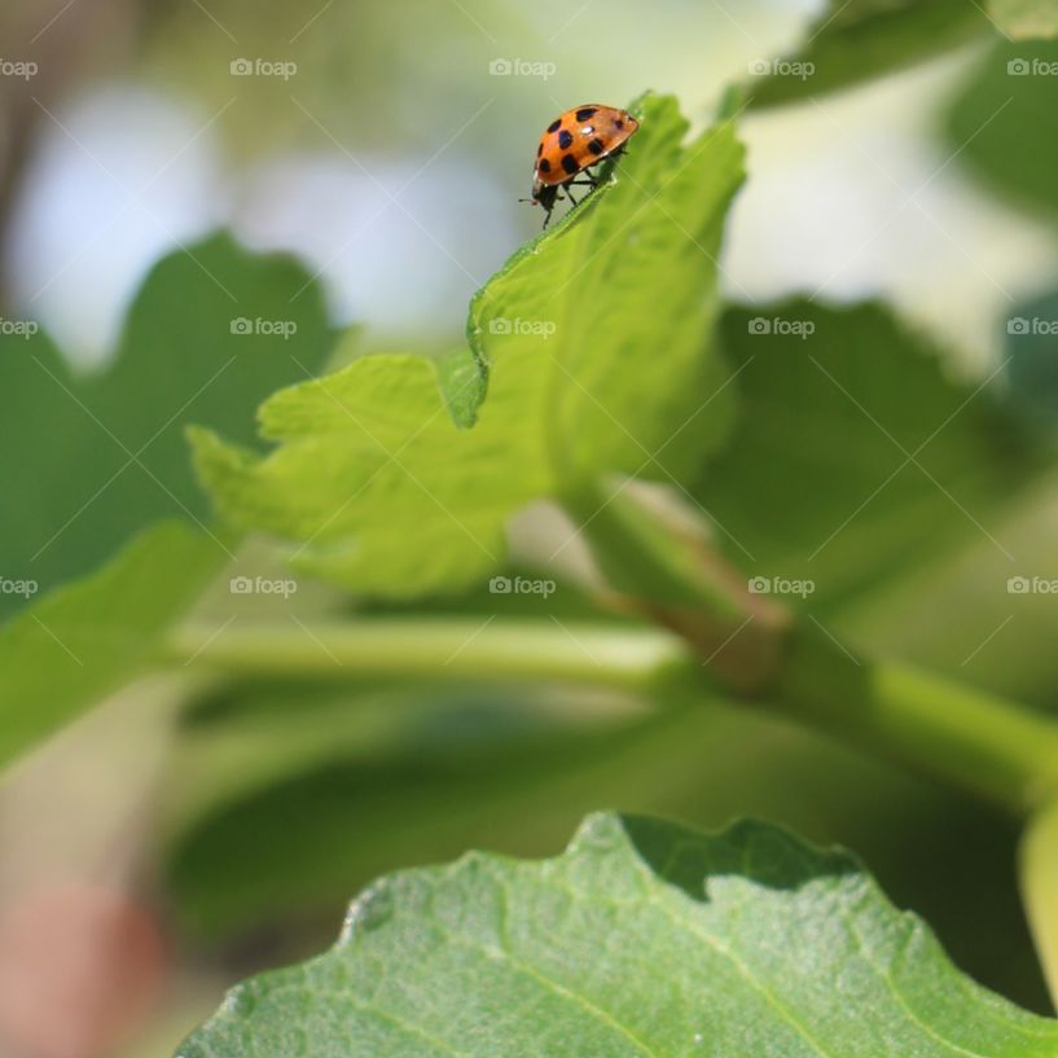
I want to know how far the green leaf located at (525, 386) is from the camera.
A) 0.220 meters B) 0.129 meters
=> B
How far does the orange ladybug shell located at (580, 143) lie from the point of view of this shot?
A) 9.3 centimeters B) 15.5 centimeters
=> B
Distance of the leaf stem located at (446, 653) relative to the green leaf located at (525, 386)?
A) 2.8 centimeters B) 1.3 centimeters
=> A
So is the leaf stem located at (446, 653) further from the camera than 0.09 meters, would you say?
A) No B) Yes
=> B
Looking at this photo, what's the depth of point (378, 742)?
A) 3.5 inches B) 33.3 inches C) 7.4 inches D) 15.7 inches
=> C
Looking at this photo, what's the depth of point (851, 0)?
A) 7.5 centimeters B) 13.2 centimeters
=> B
